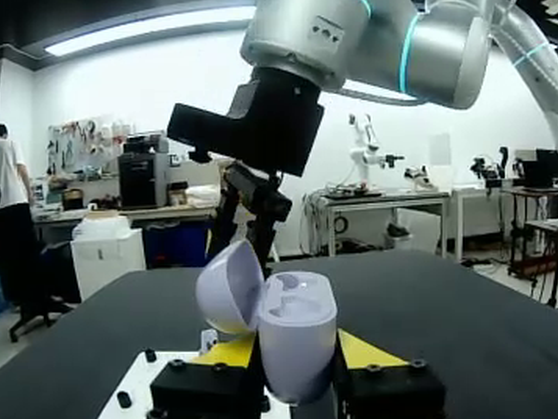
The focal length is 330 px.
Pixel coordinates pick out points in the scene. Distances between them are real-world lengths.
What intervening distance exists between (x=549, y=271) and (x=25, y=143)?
5.655m

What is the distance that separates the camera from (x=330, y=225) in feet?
7.654

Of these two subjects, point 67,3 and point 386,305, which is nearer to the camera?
point 386,305

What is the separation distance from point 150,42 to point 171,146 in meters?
1.218

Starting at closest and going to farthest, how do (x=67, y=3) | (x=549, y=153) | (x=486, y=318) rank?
(x=486, y=318)
(x=67, y=3)
(x=549, y=153)

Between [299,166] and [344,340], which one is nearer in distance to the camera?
[344,340]

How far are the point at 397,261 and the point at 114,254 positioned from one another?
192.0cm

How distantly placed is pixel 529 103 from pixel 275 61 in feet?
14.166

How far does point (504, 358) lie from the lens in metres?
0.246

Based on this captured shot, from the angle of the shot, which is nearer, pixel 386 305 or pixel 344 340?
pixel 344 340

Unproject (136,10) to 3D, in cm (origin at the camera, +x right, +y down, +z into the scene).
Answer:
(-144.6, -195.8, 261.8)

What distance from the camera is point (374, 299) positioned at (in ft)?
1.504

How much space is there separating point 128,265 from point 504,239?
12.048 feet

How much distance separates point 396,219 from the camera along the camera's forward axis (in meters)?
3.096

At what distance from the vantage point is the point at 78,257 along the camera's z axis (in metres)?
1.941

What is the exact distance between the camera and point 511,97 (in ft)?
9.980

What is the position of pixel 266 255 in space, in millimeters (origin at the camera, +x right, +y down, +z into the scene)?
(-10, 35, 246)

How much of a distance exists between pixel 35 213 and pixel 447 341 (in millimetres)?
3488

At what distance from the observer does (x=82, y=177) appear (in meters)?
3.046

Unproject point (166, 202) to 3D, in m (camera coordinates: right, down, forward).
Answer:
(-0.990, -0.061, 2.787)

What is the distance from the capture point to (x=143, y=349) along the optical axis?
0.344 meters

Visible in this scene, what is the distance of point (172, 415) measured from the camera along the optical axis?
71 mm

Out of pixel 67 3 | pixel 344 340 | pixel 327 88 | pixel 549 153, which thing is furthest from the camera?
pixel 549 153
